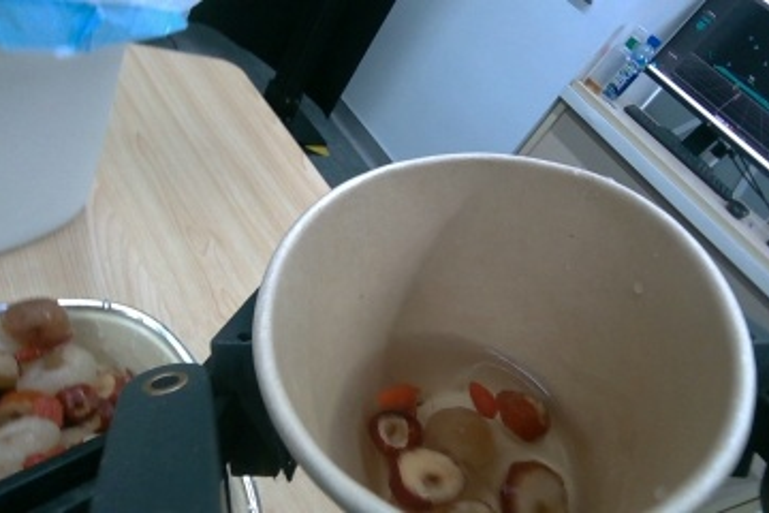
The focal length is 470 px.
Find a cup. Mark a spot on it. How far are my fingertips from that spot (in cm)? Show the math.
Where the fingertips would meet: at (468, 291), depth ~ 11.2 cm
Cup: at (505, 330), depth ~ 12.6 cm
Ahead = object depth - fingertip depth = 12.6 - 11.2 = 1.4 cm
Right of the fingertips ~ 1.1 cm
Down from the fingertips ~ 1.2 cm
Straight-line distance = sqrt(ahead**2 + right**2 + down**2) = sqrt(1.4**2 + 1.1**2 + 1.2**2) = 2.1 cm
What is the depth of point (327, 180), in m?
1.640
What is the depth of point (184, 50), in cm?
156.7
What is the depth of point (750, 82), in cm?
147.0
